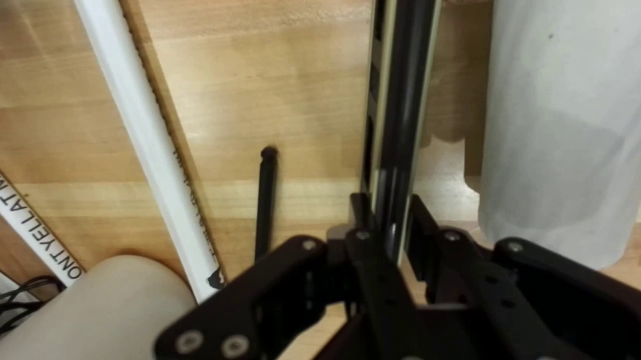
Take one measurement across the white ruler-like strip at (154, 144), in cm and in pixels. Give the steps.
Physical size ≈ 2.1 cm
Edges: (135, 152), (170, 138)
Apparent size = √((170 - 135)² + (152 - 138)²) = 38 px
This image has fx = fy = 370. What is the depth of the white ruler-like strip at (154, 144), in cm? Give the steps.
Distance from the camera = focal length × physical size / apparent size = 370 × 2.1 / 38 = 20.4 cm
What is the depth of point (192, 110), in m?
0.203
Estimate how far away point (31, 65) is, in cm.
21.2
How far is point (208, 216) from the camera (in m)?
0.237
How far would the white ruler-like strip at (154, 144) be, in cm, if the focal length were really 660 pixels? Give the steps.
Distance from the camera = focal length × physical size / apparent size = 660 × 2.1 / 38 = 36.5 cm
